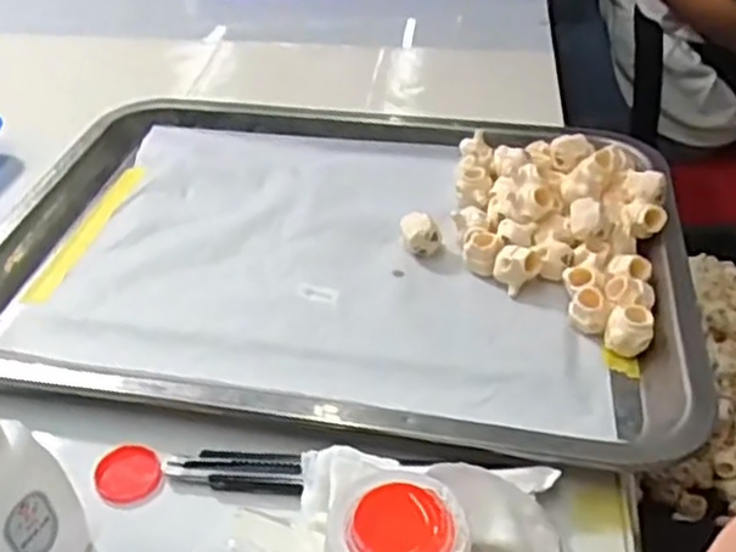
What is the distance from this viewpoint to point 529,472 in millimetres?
308

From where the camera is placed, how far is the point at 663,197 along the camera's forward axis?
0.430 meters

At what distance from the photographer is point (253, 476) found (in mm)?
316

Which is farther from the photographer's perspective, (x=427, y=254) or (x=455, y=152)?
(x=455, y=152)

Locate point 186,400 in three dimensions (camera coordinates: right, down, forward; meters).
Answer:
(-0.075, 0.052, 0.335)

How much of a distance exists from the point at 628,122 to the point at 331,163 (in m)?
0.620

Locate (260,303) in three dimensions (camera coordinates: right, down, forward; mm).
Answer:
(-53, 14, 403)

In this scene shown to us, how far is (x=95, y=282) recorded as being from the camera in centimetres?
41.5

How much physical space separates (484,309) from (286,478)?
0.139 metres

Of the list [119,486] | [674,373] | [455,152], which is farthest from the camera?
[455,152]

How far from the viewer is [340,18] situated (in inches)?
30.03

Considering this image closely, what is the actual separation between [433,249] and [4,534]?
0.805 ft

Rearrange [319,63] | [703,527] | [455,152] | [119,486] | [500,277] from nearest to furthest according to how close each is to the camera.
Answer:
[119,486]
[500,277]
[455,152]
[703,527]
[319,63]

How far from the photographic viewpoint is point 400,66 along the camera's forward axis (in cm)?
66.3

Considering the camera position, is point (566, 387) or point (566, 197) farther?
point (566, 197)

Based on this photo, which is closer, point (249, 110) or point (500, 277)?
point (500, 277)

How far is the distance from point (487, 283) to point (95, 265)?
20.6cm

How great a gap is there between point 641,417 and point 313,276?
0.170 meters

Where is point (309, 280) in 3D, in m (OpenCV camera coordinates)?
(-0.030, 0.002, 0.415)

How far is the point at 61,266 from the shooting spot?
0.435m

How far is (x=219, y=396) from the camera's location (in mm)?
333

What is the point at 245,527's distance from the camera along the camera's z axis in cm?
29.5

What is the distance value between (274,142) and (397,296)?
0.553ft
